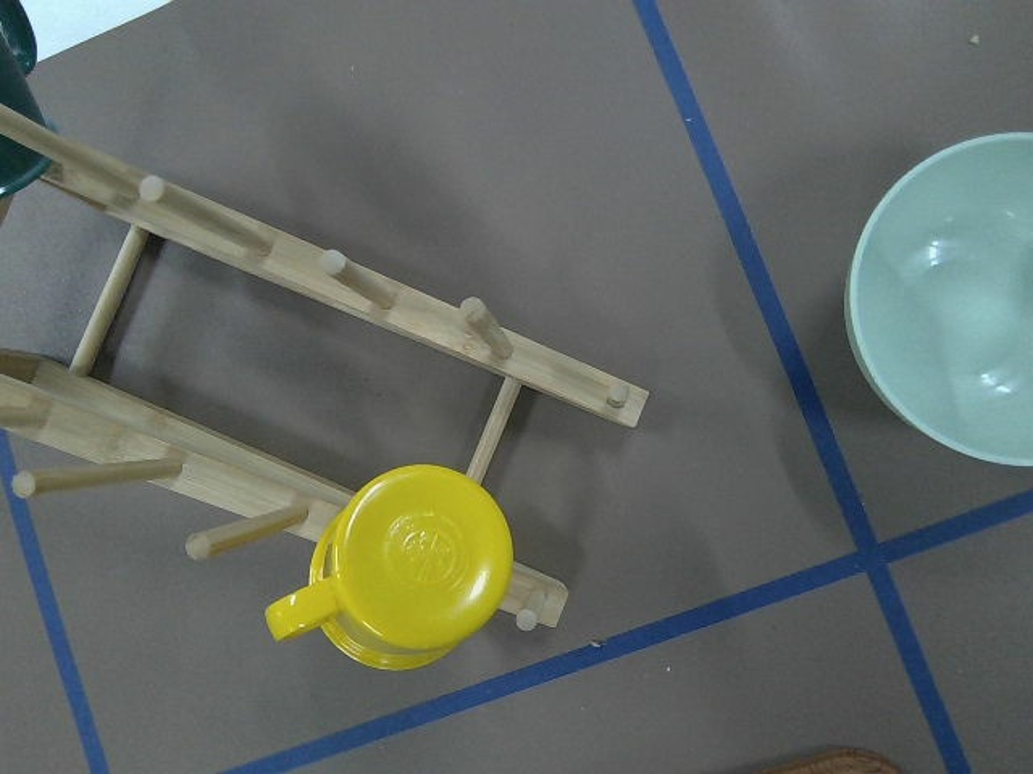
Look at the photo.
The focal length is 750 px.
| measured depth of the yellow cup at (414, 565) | 26.8 cm |
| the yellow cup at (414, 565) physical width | 6.4 cm |
